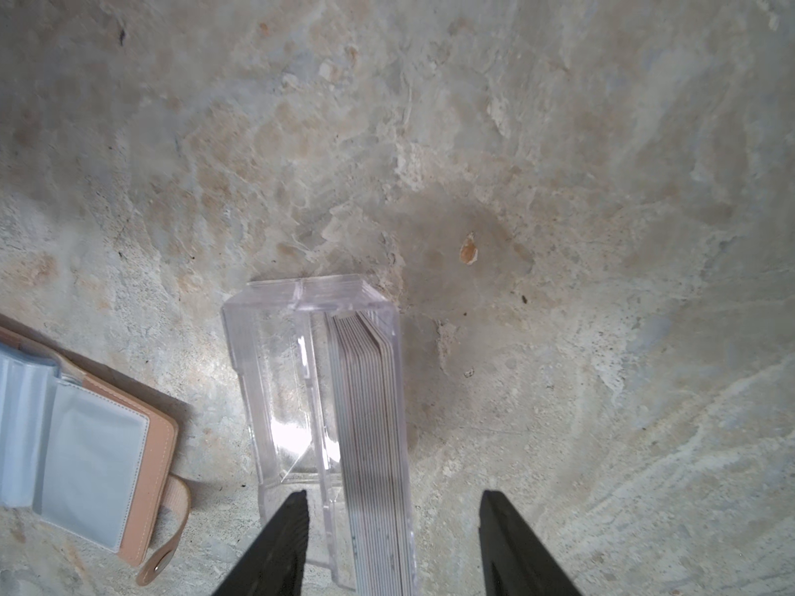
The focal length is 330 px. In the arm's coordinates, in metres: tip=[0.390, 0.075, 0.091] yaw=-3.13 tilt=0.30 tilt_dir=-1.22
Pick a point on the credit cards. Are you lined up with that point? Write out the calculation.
Credit cards: at (376, 412)
Spot straight below the gripper: (400, 483)
Offset right in the picture ≈ -0.007 m
Offset up in the picture ≈ 0.023 m
Picture right, in the arm's axes = (cos(yaw), sin(yaw)) = (cos(-3.13), sin(-3.13)) = (-1.000, -0.012)
Picture up, in the arm's axes = (-sin(yaw), cos(yaw)) = (0.012, -1.000)
Move = offset right × picture right + offset up × picture up = -0.007 × (-1.000, -0.012) + 0.023 × (0.012, -1.000) = (0.007, -0.023) m
Goal = tip + move = (0.390, 0.075) + (0.007, -0.023) = (0.397, 0.052) m
Length of the move = √(0.007² + (-0.023)²) = 0.024 m
Lined up (within 0.02 m)? 0.024 ≥ 0.02, so no
